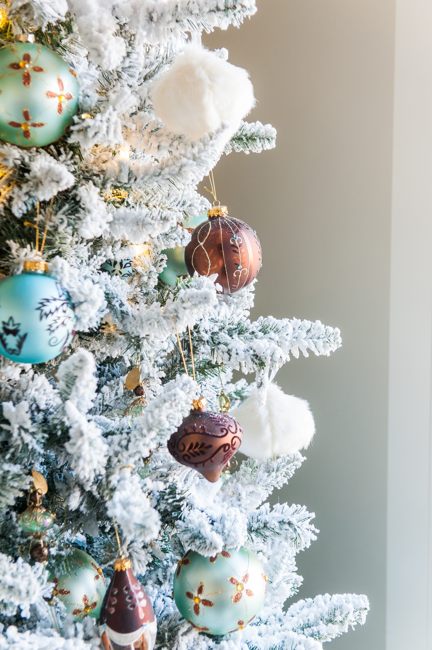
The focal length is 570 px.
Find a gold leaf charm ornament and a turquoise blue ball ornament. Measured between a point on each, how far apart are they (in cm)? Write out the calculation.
Gold leaf charm ornament: pixel (37, 519), depth ≈ 46.8 cm
Turquoise blue ball ornament: pixel (220, 590), depth ≈ 52.7 cm
Difference in the image plane ≈ 17.4 cm
Depth difference = 52.7 − 46.8 = 5.9 cm
Total distance = √(difference in the image plane² + depth difference²) = √(17.4² + 5.9²) = 18.4 cm
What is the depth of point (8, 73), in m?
0.416
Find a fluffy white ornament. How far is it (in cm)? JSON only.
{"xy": [202, 94], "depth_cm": 49.0}
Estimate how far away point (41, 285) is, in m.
0.428
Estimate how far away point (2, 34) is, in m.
0.461
